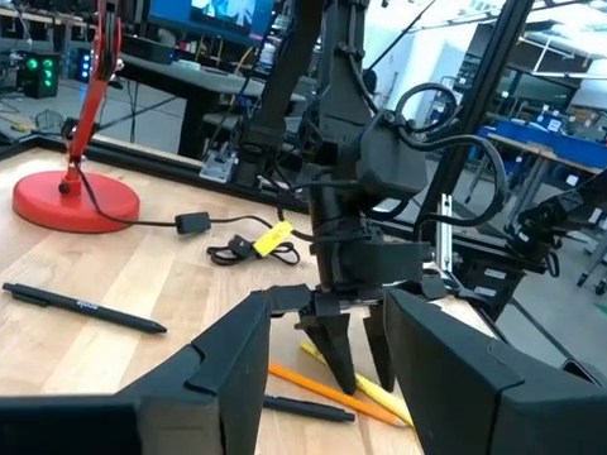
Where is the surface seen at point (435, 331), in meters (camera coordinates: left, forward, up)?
(-0.025, 0.079, -0.020)

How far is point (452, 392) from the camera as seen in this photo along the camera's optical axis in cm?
7.2

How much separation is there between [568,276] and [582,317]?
1078 mm

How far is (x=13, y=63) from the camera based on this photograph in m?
4.578

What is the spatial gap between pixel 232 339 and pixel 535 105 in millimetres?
6318

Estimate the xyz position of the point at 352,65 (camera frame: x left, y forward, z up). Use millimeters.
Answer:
(-50, 428, 168)

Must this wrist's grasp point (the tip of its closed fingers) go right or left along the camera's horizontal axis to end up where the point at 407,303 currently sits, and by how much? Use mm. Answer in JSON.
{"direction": "right", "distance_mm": 19}

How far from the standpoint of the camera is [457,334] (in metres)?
0.078

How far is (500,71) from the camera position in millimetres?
720

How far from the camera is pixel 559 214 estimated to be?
0.811 meters

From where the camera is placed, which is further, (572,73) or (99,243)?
(572,73)

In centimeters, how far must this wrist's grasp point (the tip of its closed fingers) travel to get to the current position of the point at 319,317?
25.3

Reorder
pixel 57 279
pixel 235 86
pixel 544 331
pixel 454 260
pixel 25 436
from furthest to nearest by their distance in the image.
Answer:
pixel 544 331, pixel 235 86, pixel 454 260, pixel 57 279, pixel 25 436

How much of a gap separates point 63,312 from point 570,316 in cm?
383.2

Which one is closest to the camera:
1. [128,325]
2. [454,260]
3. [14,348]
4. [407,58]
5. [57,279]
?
[14,348]

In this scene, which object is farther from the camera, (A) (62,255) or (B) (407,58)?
(B) (407,58)

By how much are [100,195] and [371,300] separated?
14.85 inches

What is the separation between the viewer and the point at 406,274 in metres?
0.354

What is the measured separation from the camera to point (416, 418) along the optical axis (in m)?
0.088

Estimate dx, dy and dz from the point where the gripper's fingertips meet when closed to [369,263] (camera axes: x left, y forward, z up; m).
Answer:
(-0.049, 0.231, -0.010)

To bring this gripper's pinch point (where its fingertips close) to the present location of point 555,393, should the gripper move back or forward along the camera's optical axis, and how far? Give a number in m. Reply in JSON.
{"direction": "back", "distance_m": 0.053}

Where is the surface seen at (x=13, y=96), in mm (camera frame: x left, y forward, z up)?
(3298, 4476, 1487)

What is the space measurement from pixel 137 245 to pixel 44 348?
19.6cm

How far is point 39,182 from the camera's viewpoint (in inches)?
19.69

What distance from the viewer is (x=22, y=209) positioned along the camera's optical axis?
463 mm

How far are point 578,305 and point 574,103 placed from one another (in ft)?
9.766
